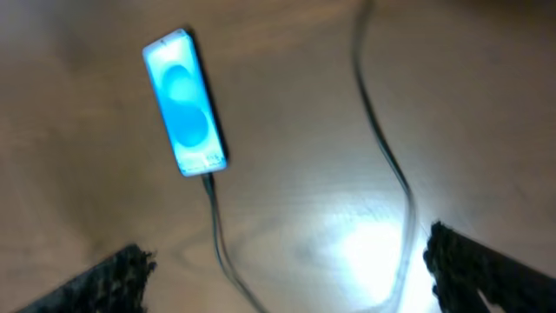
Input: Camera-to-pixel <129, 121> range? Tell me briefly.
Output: Looks like 379mm.
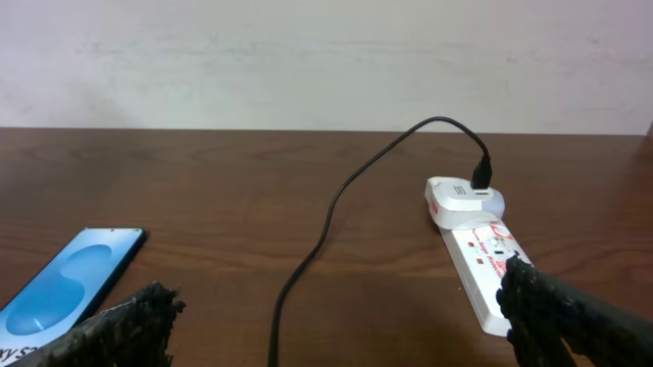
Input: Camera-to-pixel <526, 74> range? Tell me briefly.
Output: Looks like 542mm.
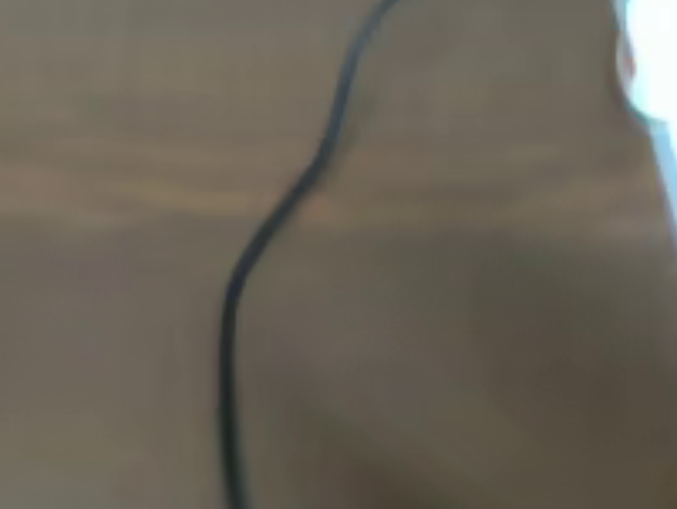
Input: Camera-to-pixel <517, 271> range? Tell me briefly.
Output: Looks like 441mm.
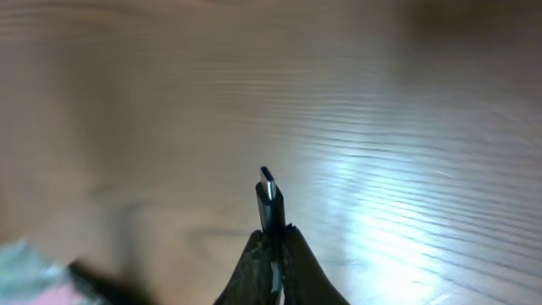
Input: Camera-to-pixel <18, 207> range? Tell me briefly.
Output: Looks like 607mm.
